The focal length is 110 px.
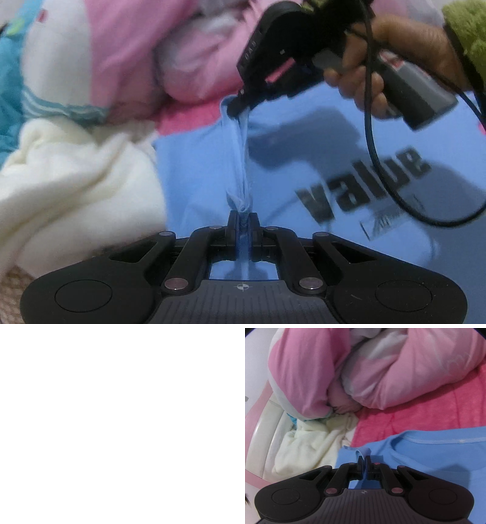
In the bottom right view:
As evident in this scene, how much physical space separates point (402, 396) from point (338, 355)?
0.457ft

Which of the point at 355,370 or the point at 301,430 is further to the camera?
the point at 301,430

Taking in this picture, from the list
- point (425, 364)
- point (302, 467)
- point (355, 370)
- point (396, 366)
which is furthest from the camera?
point (302, 467)

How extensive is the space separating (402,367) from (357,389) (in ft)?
0.328

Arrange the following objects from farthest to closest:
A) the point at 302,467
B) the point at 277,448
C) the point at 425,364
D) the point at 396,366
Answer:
the point at 277,448 > the point at 302,467 > the point at 396,366 > the point at 425,364

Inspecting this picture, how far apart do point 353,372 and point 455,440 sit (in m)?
0.204

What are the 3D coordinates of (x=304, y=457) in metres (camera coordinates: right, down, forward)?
(-0.154, 0.063, 0.253)

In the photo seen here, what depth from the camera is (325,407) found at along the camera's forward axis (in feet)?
0.870

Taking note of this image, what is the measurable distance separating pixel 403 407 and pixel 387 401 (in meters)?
0.036

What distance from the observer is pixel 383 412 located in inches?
9.47

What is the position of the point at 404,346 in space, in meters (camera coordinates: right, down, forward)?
(0.063, -0.138, 0.136)

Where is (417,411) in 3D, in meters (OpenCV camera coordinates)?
(0.092, -0.036, 0.182)

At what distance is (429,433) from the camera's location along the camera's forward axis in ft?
0.499

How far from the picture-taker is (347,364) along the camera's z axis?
0.611 ft

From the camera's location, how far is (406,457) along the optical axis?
0.530 ft

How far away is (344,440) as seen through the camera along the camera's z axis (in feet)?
0.918

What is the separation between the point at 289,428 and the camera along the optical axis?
0.726 meters

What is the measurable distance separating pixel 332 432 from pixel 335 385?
126 millimetres

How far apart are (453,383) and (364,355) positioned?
169 millimetres

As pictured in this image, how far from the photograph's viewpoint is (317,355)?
137 millimetres

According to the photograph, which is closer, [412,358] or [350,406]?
[412,358]

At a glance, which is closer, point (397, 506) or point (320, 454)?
point (397, 506)

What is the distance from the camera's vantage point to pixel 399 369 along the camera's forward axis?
15.8cm
